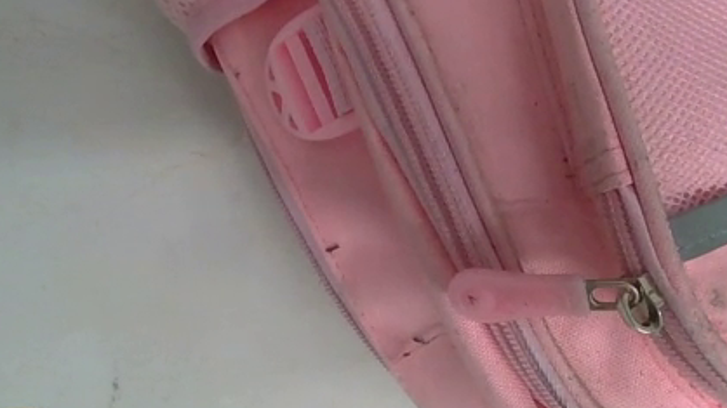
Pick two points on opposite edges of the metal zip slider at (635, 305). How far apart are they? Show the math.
Real span ≈ 1.5 cm
Endpoints: (590, 305), (663, 305)
Apparent span = 663 - 590 = 73 px
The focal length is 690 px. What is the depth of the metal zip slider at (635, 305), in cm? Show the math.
Depth = focal length × real span / apparent span = 690 × 1.5 / 73 = 14.2 cm
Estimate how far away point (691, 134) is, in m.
0.152
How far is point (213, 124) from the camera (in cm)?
23.7
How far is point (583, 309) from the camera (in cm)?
14.3
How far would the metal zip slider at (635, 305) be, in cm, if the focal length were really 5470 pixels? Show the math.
Depth = focal length × real span / apparent span = 5470 × 1.5 / 73 = 112.4 cm
